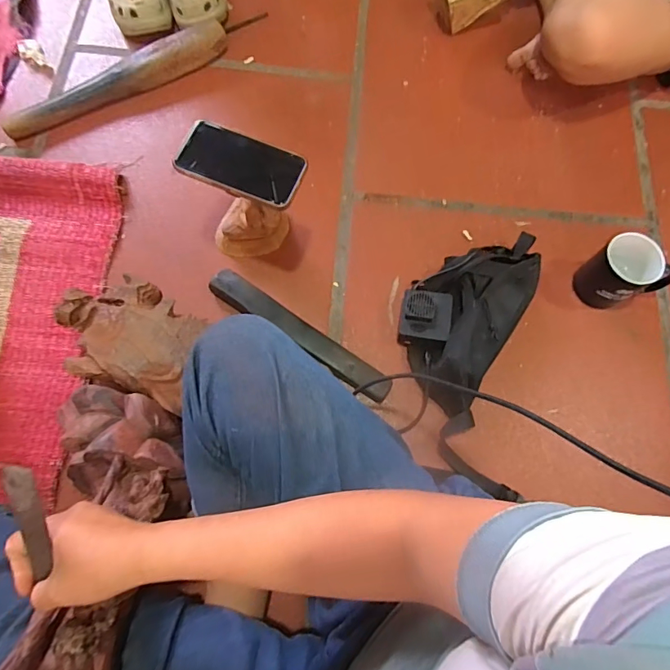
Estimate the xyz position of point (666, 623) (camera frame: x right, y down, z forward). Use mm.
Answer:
(114, 99, 155)

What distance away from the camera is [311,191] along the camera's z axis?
0.76m

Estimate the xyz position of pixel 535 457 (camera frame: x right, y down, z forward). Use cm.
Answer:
(27.9, 17.0, 62.9)

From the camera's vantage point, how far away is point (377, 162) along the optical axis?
2.559 ft

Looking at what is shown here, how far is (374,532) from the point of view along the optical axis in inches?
12.54

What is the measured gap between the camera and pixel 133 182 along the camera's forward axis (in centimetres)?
75.2

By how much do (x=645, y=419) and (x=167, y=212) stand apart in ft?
2.61

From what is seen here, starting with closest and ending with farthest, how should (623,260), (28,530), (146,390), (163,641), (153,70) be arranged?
(28,530)
(163,641)
(146,390)
(623,260)
(153,70)

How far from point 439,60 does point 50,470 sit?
3.011 feet

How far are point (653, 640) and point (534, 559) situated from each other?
0.214ft

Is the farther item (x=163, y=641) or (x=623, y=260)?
(x=623, y=260)

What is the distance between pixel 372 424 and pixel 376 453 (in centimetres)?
3.2

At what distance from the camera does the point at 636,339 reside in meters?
0.70

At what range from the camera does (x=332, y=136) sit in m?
0.79

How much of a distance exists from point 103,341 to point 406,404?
1.360ft

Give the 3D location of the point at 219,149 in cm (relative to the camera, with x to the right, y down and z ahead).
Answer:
(-14.3, -23.0, 57.3)

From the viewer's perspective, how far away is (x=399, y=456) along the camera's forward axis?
469mm

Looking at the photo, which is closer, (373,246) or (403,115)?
(373,246)

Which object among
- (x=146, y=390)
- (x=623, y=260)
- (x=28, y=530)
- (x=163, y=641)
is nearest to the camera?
(x=28, y=530)

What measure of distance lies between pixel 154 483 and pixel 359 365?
29.7cm

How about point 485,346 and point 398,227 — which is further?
point 398,227

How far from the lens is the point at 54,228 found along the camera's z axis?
721 millimetres

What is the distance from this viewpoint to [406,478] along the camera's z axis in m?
0.45
